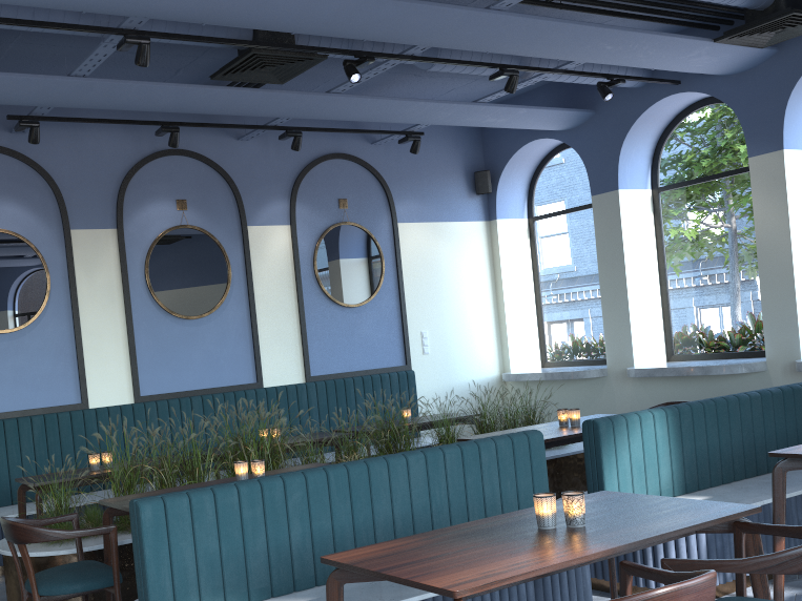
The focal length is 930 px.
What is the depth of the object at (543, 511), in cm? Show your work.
Edges: (544, 492), (546, 529)
Actual span ≈ 13.3 cm
Apparent span = √((546 - 544)² + (529 - 492)²) = 37 px
Depth = focal length · actual span / apparent span = 930 · 13.3 / 37 = 334.3 cm
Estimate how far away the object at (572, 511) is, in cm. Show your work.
Edges: (573, 491), (574, 527)
Actual span ≈ 12.9 cm
Apparent span = √((574 - 573)² + (527 - 491)²) = 36 px
Depth = focal length · actual span / apparent span = 930 · 12.9 / 36 = 333.2 cm
